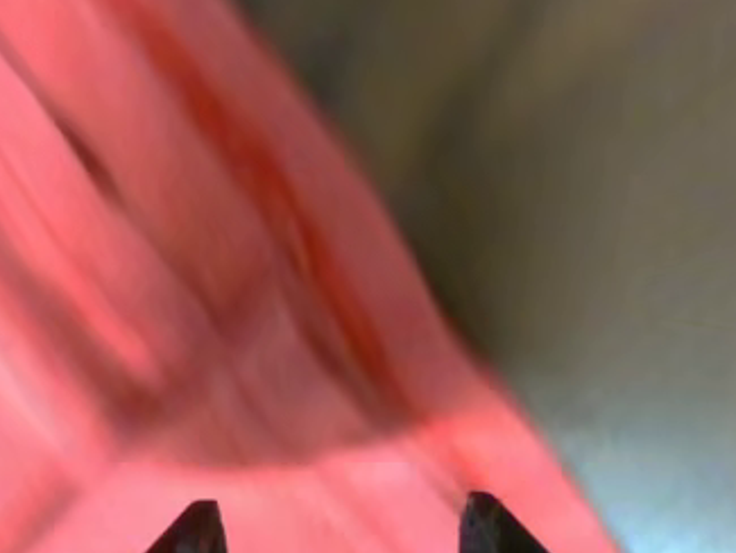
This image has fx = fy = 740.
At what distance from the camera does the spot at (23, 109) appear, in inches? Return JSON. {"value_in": 5.1}
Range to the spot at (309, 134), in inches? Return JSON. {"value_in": 4.8}
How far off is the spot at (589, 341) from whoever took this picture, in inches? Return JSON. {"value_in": 4.8}
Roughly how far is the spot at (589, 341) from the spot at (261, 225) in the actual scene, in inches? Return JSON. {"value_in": 2.3}
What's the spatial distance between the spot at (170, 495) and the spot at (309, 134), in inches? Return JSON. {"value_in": 2.7}
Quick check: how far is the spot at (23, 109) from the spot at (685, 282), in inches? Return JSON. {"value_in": 4.6}
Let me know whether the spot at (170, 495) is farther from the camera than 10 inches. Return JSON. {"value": false}
